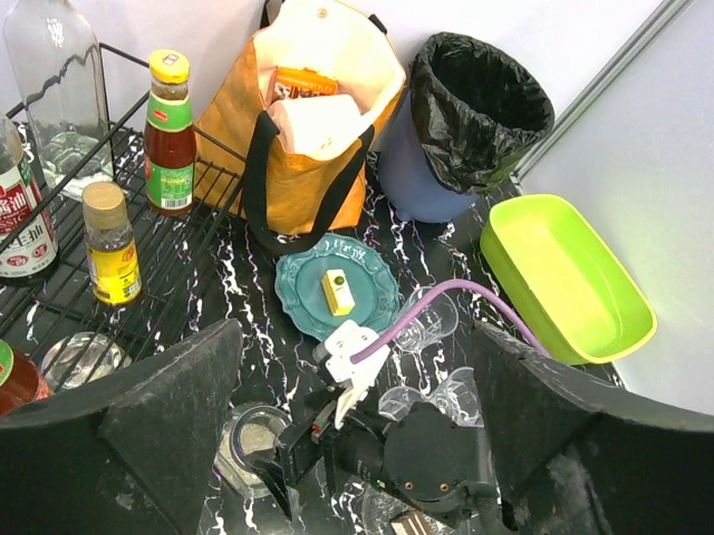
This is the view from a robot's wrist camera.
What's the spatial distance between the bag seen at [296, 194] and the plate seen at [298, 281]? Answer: 14.1 cm
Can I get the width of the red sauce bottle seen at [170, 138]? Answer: 4.6 cm
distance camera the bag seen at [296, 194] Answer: 63.1 cm
